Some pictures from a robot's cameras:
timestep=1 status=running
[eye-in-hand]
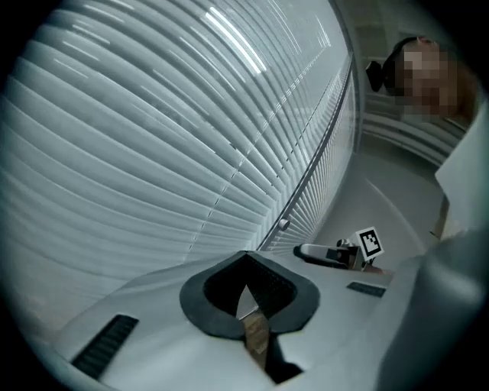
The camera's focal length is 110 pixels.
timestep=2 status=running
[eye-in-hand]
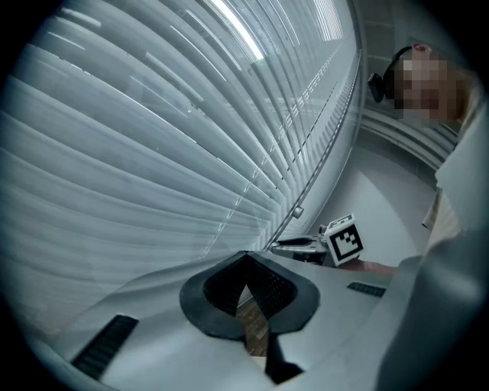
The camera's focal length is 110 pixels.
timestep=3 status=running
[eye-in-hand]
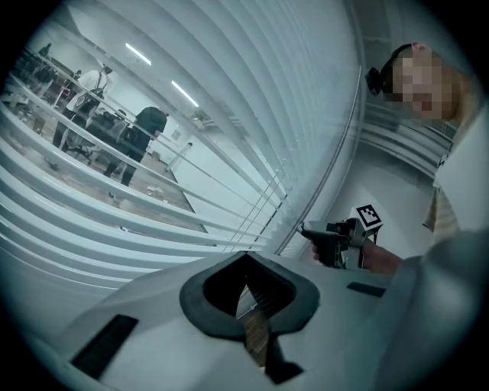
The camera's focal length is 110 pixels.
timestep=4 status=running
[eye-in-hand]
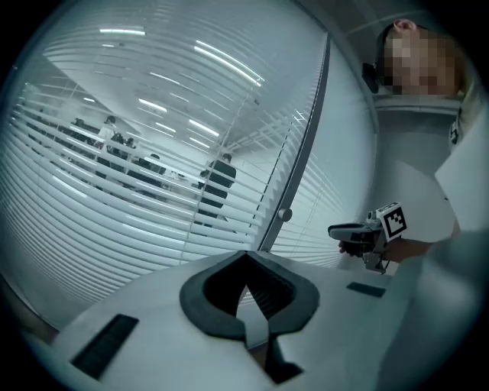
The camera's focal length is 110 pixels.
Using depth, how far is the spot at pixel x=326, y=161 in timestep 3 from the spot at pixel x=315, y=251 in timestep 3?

247 millimeters

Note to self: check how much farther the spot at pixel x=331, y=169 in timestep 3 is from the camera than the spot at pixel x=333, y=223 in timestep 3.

88 millimeters

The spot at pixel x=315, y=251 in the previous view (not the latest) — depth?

239 millimeters

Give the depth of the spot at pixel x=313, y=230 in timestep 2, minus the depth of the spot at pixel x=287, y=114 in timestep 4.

972 millimeters

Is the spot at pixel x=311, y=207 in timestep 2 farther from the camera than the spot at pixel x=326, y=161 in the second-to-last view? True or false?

true

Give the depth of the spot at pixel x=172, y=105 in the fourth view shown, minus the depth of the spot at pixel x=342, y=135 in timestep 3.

-160 millimeters

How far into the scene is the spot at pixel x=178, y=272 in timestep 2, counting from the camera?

144 millimeters

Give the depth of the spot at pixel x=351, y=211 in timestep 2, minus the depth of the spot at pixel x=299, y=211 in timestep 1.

595 millimeters

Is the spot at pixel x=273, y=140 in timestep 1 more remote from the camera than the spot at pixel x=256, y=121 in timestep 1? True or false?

true

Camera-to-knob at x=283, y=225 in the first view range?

265 millimeters

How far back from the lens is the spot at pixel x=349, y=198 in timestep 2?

1074 millimeters

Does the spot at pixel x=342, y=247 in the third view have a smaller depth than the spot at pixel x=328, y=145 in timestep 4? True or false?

true

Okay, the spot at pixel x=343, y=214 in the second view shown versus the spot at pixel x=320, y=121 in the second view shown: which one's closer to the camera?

the spot at pixel x=320, y=121 in the second view shown

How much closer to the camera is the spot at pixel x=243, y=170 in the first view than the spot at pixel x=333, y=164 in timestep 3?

115 millimeters

